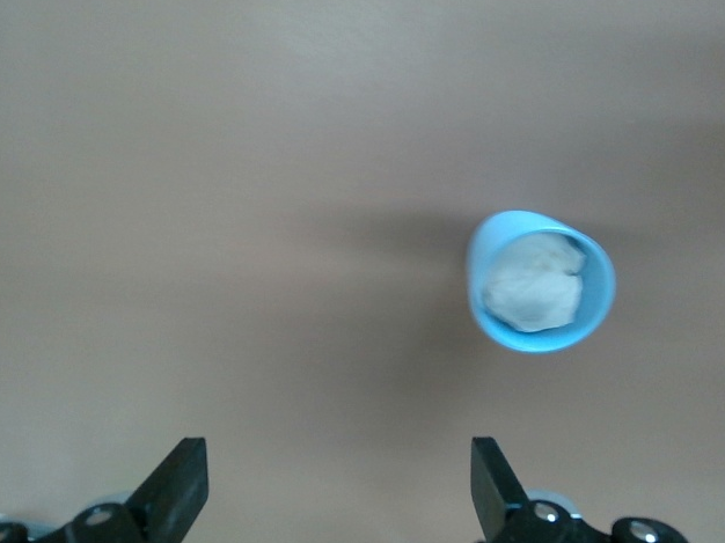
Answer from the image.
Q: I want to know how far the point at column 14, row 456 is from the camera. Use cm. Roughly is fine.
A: I'd estimate 49 cm.
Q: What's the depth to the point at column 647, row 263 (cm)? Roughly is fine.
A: It's 34 cm away.
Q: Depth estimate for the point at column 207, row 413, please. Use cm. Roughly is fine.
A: 44 cm or so.
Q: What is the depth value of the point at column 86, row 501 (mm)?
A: 499 mm or so.
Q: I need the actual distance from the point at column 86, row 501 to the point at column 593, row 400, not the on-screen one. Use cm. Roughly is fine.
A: The distance is about 54 cm.
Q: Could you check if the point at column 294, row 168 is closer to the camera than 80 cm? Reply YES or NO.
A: YES
